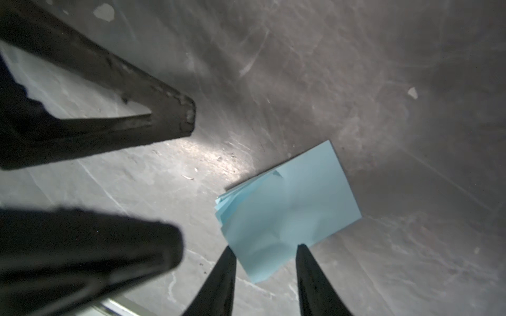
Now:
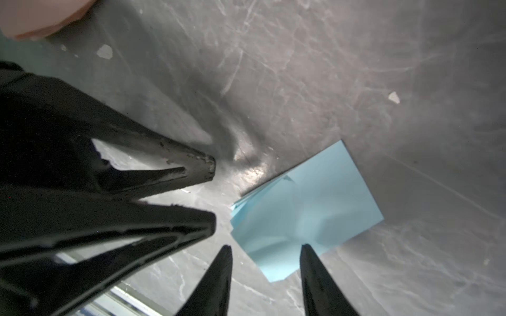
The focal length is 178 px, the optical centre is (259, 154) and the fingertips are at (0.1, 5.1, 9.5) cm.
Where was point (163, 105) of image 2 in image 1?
[171, 80]
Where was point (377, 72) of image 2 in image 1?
[399, 67]
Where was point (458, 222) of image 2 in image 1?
[457, 213]
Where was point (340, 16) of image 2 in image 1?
[371, 8]
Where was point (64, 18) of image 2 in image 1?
out of view
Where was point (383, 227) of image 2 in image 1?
[388, 219]
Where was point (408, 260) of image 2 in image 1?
[410, 250]
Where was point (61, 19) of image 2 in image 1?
out of view
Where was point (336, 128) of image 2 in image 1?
[356, 118]
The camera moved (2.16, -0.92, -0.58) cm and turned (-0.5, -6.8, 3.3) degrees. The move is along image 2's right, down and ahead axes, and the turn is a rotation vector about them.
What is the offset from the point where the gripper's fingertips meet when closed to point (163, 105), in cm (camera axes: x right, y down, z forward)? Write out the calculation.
Match in image 1: (171, 80)
Lens distortion: small
With the camera's turn undone = (171, 80) rotated by (0.5, 6.8, -3.3) degrees = (192, 86)
Parallax in x = 192 - 163 = 29 px
Pixels from centre = 192 - 259 = -67 px
Depth = (focal length * move right - pixels from centre * move ahead) / parallax = (178 * 2.16 - (-67) * (-0.58)) / 29 = (384.48 - 38.86) / 29 = 345.62 / 29 = 11.9 cm
Right of the camera ≈ -6.4 cm
Down from the camera ≈ -3.1 cm
From the fingertips = (right, down, depth) - fingertips = (-6.4, -3.1, 11.9) - (0.1, 5.1, 9.5) = (-6.5, -8.2, 2.4) cm
Would the fingertips close on that exact spot? no
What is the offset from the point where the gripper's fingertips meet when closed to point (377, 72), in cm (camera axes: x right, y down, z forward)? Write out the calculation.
Match in image 1: (399, 67)
Lens distortion: small
With the camera's turn undone = (399, 67) rotated by (0.5, 6.8, -3.3) degrees = (432, 46)
Parallax in x = 432 - 377 = 55 px
Pixels from centre = 432 - 259 = 173 px
Depth = (focal length * move right - pixels from centre * move ahead) / parallax = (178 * 2.16 - 173 * (-0.58)) / 55 = (384.48 - (-100.34)) / 55 = 484.82 / 55 = 8.8 cm
Right of the camera ≈ 5.8 cm
Down from the camera ≈ -3.8 cm
From the fingertips = (right, down, depth) - fingertips = (5.8, -3.8, 8.8) - (0.1, 5.1, 9.5) = (5.7, -8.9, -0.7) cm
Would the fingertips close on that exact spot? no
